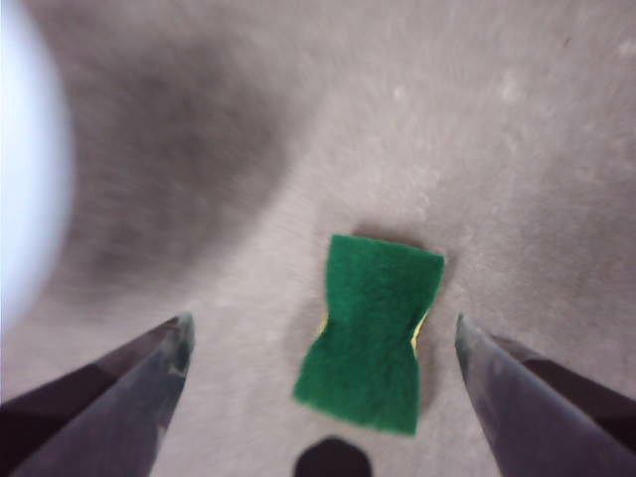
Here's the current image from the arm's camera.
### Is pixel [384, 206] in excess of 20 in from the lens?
No.

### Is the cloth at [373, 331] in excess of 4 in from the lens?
Yes.

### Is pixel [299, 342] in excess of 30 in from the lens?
No.

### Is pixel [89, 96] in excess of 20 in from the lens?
No.

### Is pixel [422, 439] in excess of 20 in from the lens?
No.

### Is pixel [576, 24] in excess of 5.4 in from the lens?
Yes.

